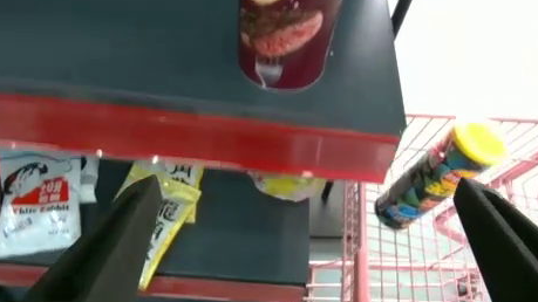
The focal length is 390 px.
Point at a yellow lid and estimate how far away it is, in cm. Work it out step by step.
Location: (479, 143)
Opposite edges: (460, 123), (499, 162)
Size in pixels = √((499 − 460)² + (162 − 123)²) = 55 px
True size ≈ 6.2 cm
Distance = focal length × true size / size in pixels = 390 × 6.2 / 55 = 44.0 cm
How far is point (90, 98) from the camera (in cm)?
25.8
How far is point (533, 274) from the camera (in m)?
0.084
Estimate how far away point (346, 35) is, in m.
0.309
